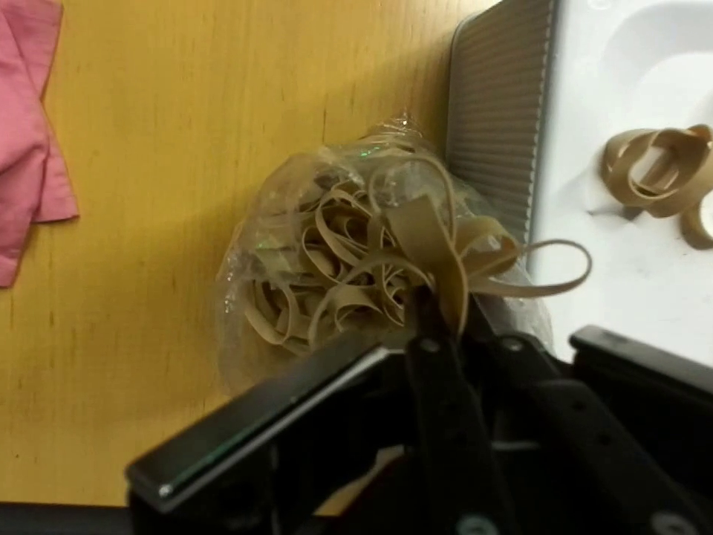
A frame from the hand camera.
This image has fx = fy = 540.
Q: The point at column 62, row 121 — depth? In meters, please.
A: Maybe 0.402 m.
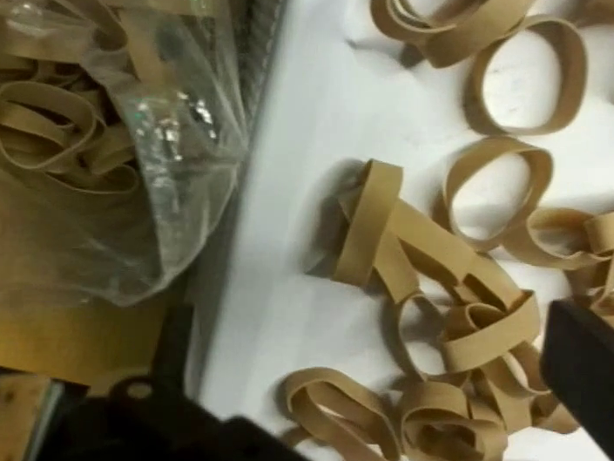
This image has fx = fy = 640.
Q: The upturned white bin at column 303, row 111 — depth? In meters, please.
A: Maybe 0.247 m.
